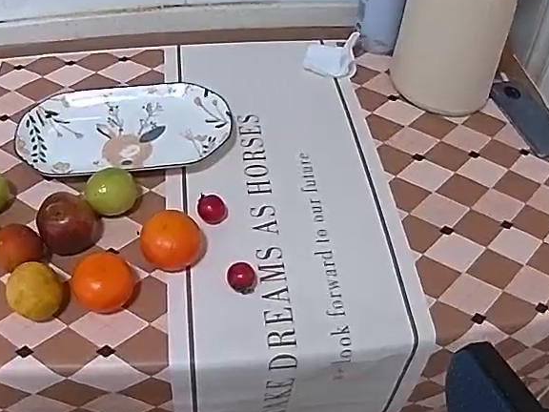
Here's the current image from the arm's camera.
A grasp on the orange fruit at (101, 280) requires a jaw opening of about 6.4 cm.
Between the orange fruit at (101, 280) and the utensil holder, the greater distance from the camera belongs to the utensil holder.
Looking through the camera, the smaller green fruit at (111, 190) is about 65.5 cm away.
